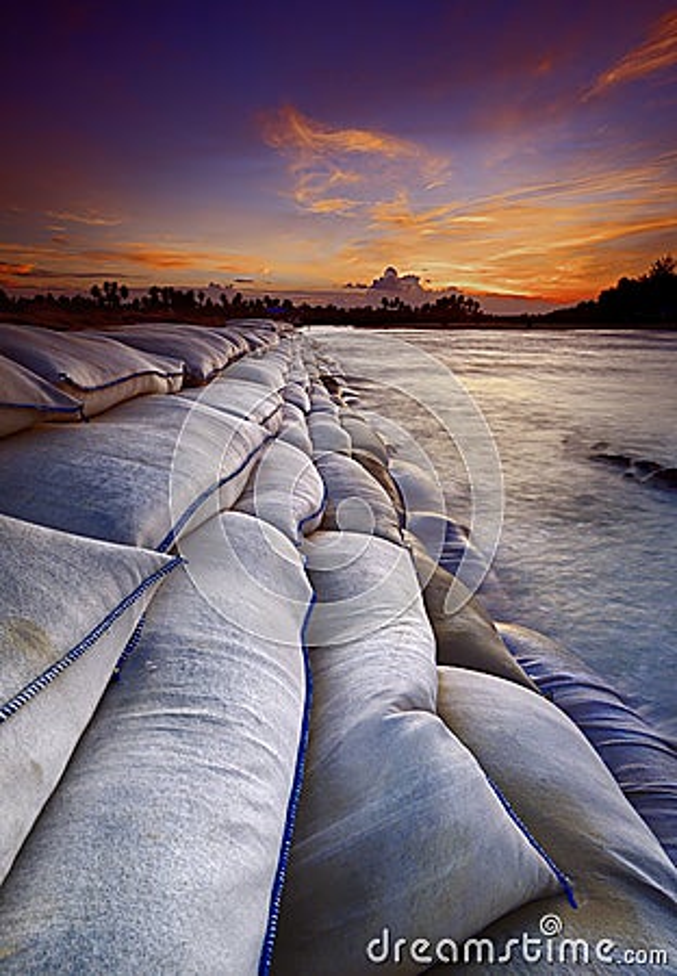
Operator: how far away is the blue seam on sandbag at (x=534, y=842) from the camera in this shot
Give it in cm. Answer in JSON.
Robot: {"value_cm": 117.7}
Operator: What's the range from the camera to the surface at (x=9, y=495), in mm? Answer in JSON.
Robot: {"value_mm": 1721}
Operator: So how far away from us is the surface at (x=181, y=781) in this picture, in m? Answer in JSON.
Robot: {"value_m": 1.095}
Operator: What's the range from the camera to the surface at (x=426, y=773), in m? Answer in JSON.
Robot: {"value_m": 1.180}
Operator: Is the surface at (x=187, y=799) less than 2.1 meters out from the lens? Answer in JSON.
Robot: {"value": true}
